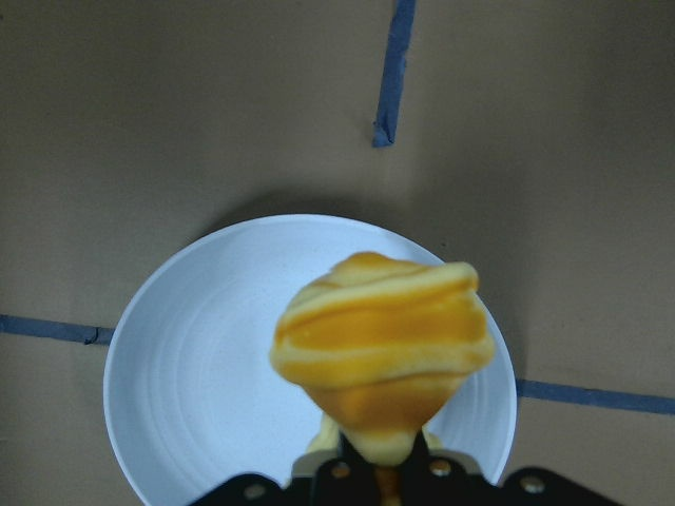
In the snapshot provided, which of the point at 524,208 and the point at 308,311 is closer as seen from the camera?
the point at 308,311

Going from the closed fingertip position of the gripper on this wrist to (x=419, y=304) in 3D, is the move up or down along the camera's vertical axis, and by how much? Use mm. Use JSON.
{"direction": "up", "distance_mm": 44}

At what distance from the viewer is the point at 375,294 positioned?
0.13 m

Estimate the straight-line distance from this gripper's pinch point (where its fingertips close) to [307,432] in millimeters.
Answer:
119

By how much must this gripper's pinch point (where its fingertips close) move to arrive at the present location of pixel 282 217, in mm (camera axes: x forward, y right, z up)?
(58, -37, 73)

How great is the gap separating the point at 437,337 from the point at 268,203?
0.14 metres

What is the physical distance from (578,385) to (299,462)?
19.6cm

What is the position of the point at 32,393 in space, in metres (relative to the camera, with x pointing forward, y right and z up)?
(0.272, -0.171, -0.079)

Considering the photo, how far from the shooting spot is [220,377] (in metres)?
0.26

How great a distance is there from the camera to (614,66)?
8.85 inches

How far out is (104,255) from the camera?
25.2 centimetres

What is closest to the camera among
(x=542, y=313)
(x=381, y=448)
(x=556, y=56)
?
(x=381, y=448)

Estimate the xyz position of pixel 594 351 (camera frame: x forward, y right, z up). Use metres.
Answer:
(0.258, 0.134, -0.052)

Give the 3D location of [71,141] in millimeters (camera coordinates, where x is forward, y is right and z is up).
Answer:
(239, -131, 54)

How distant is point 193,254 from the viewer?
0.22 m

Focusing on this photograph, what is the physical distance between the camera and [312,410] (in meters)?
0.27

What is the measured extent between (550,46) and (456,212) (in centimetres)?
8.6

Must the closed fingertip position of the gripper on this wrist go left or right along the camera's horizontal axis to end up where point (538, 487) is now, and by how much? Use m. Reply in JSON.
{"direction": "right", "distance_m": 0.030}

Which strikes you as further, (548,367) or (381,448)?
(548,367)

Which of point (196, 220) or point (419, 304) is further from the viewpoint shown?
point (196, 220)

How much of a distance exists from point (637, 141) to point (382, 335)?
0.18 m

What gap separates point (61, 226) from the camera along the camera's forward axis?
0.25 meters

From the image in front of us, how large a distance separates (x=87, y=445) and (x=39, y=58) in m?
0.21

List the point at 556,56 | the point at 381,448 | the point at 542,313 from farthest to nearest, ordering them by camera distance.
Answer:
the point at 542,313 → the point at 556,56 → the point at 381,448

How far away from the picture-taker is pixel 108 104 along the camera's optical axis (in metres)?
0.23

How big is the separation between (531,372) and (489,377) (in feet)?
0.12

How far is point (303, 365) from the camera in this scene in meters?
0.12
